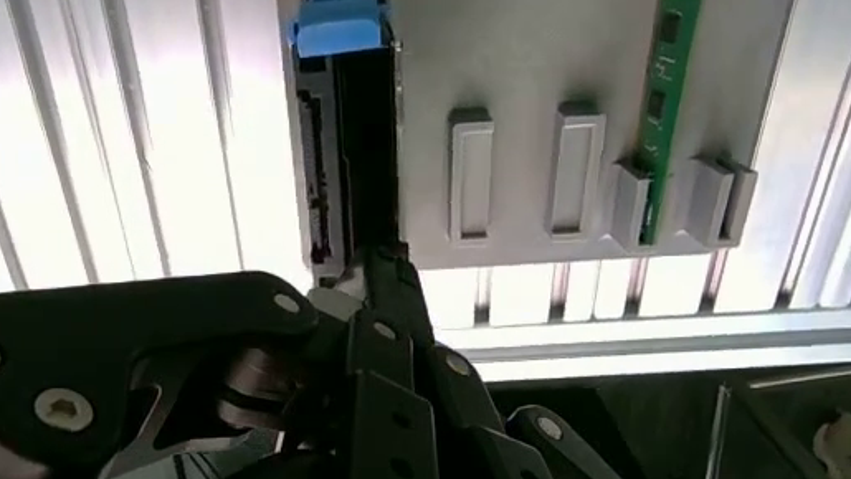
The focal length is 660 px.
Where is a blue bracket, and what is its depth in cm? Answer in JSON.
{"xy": [341, 17], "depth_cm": 12.6}
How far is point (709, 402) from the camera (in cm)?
132.1
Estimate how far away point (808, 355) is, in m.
0.356
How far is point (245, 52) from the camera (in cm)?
27.9
